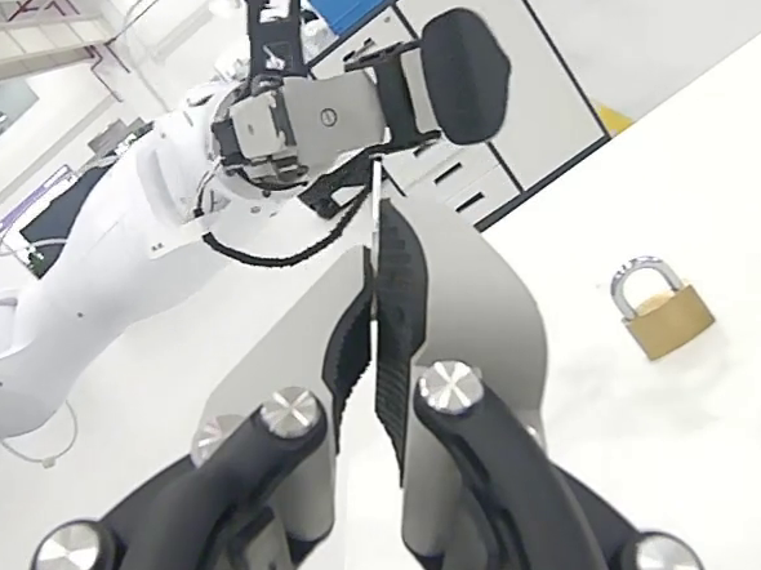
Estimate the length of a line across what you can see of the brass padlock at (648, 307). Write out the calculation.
Real size ≈ 4.1 cm
Opposite edges: (625, 324), (685, 283)
Size in pixels = √((685 - 625)² + (324 - 283)²) = 73 px
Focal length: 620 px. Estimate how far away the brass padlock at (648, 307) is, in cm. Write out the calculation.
Distance = focal length × real size / size in pixels = 620 × 4.1 / 73 = 34.8 cm
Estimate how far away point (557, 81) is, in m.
2.189
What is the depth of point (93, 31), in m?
6.036
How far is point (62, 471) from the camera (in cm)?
330.5
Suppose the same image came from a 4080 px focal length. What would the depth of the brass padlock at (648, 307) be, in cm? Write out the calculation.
Distance = focal length × real size / size in pixels = 4080 × 4.1 / 73 = 229.2 cm
